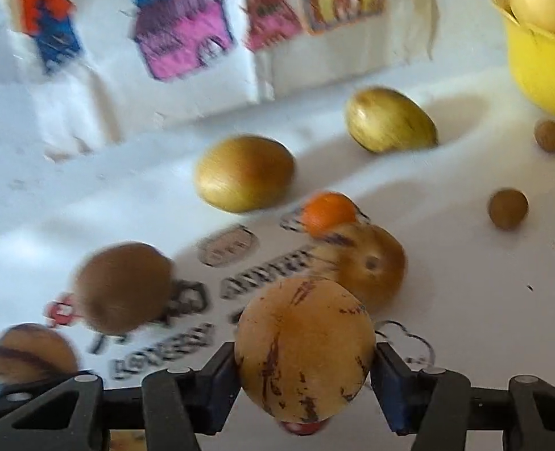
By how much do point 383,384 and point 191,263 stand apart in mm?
194

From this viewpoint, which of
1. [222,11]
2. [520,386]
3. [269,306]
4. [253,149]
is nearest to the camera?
[520,386]

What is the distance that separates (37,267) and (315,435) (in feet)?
0.84

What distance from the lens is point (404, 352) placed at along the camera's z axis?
8.17 inches

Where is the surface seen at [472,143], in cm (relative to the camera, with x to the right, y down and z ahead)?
(16.3, -7.1, 32.7)

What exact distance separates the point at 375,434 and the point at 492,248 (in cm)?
14.1

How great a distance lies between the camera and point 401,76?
40.2 centimetres

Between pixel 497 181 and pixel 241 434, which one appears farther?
pixel 497 181

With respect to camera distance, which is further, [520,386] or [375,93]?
[375,93]

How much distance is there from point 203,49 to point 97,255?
18.8cm

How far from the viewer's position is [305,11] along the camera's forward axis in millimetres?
325

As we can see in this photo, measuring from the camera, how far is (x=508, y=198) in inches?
9.66

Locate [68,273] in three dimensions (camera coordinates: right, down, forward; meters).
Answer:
(-0.160, 0.034, 0.295)

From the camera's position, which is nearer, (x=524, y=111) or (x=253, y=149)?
(x=253, y=149)

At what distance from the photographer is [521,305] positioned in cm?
21.1

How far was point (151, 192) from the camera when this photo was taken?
349 mm

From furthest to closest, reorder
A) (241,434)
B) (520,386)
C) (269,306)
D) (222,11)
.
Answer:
(222,11) > (241,434) > (269,306) > (520,386)

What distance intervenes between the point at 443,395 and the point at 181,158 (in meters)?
0.33

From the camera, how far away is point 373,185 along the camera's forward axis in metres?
0.31

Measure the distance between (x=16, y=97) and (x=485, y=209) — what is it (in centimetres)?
37.6

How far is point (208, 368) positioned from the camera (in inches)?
4.35

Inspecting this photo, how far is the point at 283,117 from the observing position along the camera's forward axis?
386mm

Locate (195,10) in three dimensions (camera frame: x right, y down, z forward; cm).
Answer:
(-6.7, -17.0, 30.1)
